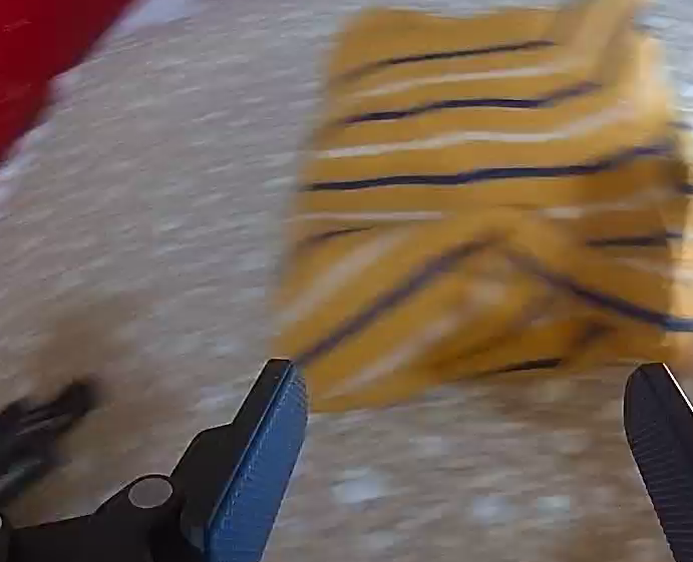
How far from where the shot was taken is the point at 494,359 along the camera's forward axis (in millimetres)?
275

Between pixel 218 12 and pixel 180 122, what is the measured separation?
202mm

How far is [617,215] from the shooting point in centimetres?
25.4

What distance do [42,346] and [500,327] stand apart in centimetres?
34.5

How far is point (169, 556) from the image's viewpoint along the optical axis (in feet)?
0.25

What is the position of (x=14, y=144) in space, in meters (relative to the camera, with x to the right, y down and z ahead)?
(-0.435, -0.157, 0.703)

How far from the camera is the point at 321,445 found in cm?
29.9

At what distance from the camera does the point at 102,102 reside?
0.66m

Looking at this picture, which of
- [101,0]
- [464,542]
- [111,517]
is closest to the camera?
[111,517]

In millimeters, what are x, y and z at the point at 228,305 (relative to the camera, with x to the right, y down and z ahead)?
(-75, 16, 386)

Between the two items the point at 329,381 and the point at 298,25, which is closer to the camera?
the point at 329,381

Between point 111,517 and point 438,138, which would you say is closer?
point 111,517

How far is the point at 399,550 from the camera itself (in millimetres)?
255

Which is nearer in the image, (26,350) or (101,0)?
(26,350)

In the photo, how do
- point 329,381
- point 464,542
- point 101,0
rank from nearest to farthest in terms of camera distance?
point 464,542
point 329,381
point 101,0

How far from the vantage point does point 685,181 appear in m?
0.25

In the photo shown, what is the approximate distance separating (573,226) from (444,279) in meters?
0.06

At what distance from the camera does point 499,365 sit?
0.909ft

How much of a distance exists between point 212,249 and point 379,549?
0.797ft

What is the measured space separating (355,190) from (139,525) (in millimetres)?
246

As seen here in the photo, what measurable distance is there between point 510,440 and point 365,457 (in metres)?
0.07

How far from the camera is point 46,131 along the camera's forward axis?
2.212 feet

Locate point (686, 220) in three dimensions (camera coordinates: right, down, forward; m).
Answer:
(0.148, -0.024, 0.241)
